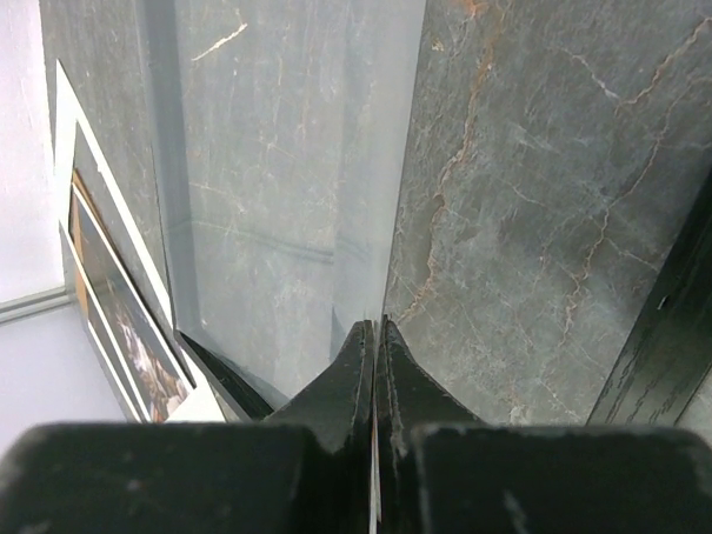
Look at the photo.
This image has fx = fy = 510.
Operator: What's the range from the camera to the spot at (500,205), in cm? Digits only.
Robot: 16.6
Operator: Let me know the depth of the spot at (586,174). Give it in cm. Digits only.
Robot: 14.1
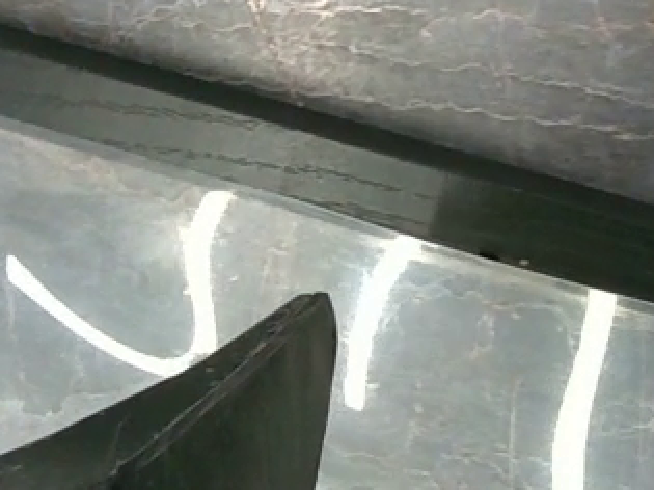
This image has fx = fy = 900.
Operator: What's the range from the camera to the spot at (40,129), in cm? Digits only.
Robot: 21.9
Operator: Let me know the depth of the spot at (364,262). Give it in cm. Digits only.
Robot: 20.1
